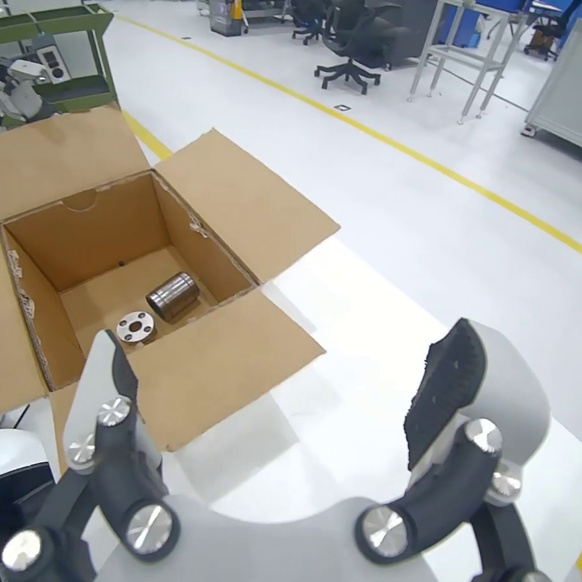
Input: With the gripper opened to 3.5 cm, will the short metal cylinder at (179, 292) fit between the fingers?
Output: No.
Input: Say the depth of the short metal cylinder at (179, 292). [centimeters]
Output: 49 cm.
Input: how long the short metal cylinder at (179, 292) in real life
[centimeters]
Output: 8 cm.
